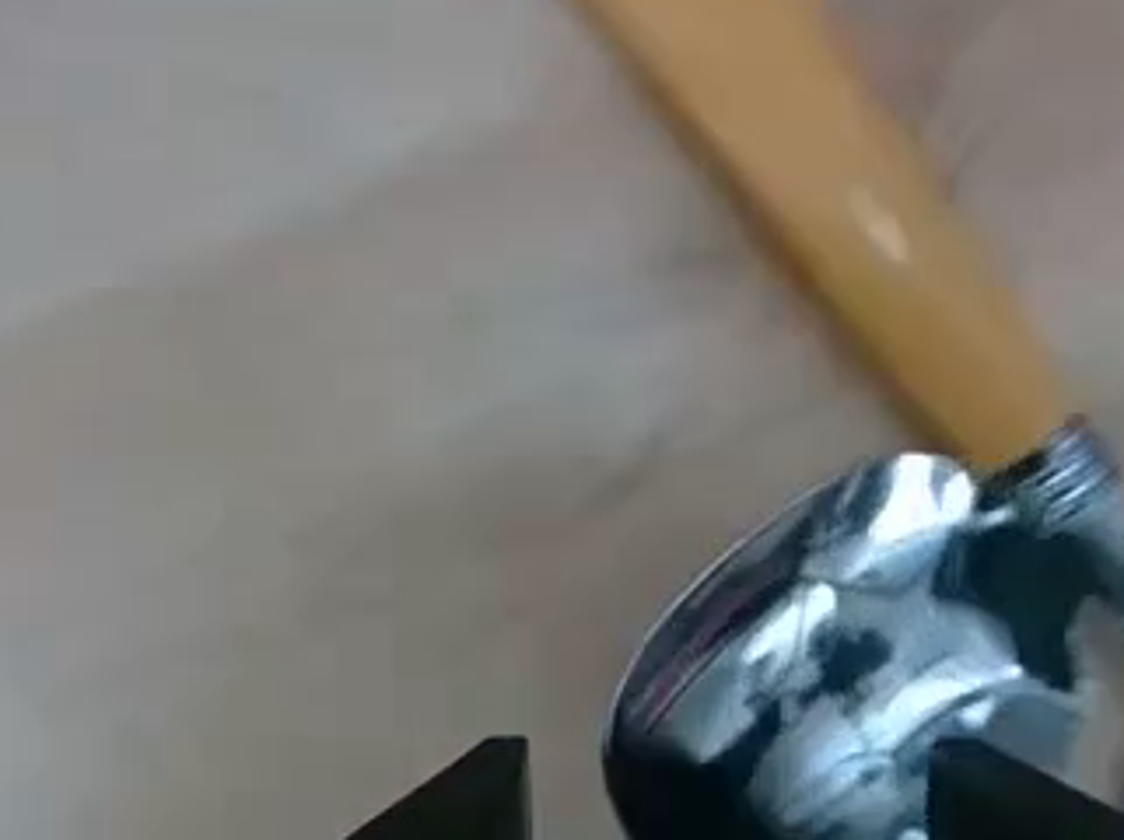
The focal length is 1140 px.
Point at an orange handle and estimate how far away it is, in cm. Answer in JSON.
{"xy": [712, 15], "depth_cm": 11.9}
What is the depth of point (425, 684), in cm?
12.3
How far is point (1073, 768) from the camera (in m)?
0.127
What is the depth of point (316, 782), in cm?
12.3
